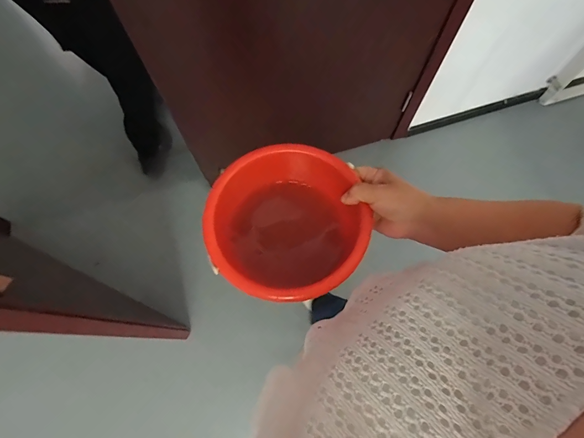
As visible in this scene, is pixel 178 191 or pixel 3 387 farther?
pixel 178 191

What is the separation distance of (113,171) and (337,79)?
1014 mm

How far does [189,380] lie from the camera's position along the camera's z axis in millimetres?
785

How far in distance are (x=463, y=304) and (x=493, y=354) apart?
0.125 feet

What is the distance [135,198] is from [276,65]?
83.3 centimetres

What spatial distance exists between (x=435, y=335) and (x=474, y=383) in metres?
0.04

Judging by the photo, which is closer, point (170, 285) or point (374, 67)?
point (374, 67)

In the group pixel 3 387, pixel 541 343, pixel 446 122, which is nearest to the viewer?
pixel 541 343

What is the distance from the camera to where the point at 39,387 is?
60.1 cm

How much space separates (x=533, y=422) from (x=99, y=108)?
5.100 feet

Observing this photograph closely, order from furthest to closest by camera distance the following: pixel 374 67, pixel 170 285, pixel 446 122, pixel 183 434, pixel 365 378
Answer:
1. pixel 446 122
2. pixel 170 285
3. pixel 374 67
4. pixel 183 434
5. pixel 365 378

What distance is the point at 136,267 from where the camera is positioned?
4.635 ft

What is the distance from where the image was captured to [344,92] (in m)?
1.33

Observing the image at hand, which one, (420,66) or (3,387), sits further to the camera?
(420,66)

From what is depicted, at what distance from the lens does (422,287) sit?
26.5 centimetres

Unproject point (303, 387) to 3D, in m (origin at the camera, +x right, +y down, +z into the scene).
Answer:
(0.010, 0.151, 0.295)

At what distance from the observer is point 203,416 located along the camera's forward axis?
74.6 centimetres

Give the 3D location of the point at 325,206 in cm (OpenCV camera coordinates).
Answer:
(4.9, -1.9, 48.1)

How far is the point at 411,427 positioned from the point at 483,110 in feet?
6.24

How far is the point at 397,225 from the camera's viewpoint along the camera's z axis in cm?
37.9

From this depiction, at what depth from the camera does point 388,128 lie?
152.7 cm

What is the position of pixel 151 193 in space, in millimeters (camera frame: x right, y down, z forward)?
(-638, -117, 1501)

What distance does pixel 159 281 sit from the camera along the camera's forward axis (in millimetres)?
1417
